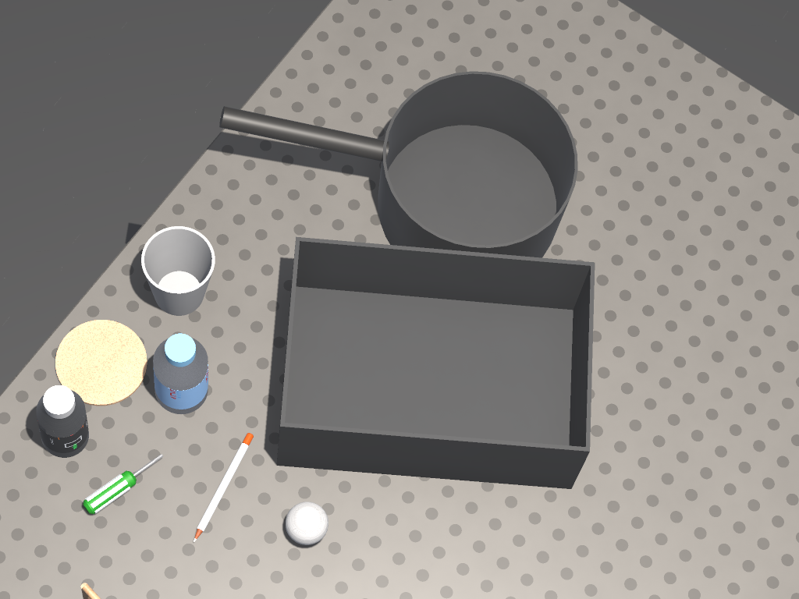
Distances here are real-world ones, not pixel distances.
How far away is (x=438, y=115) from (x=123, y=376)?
0.437m

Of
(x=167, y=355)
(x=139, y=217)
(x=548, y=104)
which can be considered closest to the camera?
(x=167, y=355)

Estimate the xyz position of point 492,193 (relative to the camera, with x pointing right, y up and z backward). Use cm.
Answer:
(9.9, 11.3, -240.0)

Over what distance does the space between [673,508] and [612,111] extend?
45.2 cm

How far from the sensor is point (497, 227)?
238.6cm

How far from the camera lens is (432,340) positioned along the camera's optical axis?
233.2 centimetres

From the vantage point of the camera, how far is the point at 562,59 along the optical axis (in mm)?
2474

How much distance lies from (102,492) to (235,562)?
0.149 meters

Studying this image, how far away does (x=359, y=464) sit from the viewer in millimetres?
2251

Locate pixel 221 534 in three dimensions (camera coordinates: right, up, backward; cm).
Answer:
(-17.7, -23.4, -223.7)

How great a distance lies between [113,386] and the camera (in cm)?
228.4

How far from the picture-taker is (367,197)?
2.391 metres

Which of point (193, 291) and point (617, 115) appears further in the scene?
point (617, 115)

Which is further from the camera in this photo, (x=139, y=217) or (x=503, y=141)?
(x=139, y=217)

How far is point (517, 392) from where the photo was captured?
231.7cm

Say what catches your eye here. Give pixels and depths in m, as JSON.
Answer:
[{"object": "pen", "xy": [223, 485], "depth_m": 2.249}, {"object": "bottle", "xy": [180, 374], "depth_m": 2.199}]

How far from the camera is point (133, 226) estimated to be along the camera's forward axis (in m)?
3.270

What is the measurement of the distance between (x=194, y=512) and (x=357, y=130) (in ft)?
1.512
